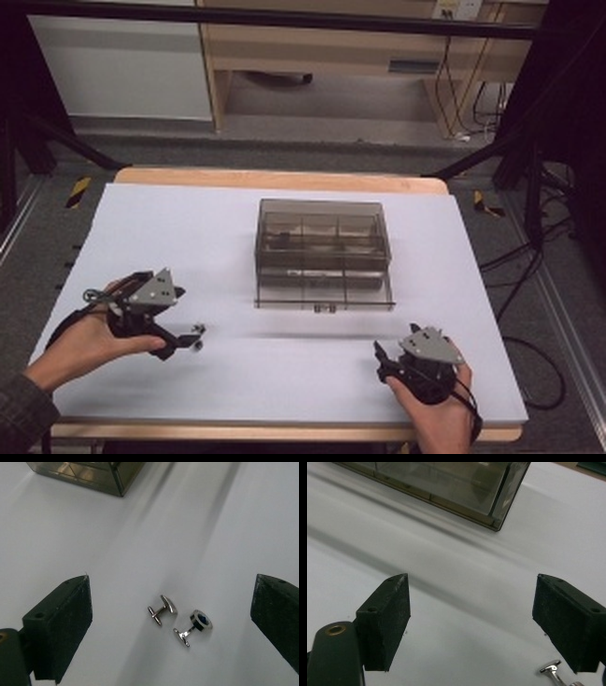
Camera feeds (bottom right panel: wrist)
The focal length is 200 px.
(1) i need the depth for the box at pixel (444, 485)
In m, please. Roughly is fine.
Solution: Looks like 0.20 m.
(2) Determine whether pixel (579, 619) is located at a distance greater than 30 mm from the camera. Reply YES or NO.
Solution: YES
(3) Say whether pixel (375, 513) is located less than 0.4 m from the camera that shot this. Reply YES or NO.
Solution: YES
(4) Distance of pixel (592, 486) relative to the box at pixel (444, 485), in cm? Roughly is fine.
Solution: I'd say 28 cm.
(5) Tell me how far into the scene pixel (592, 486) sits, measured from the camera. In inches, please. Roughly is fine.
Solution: I'd say 13 in.
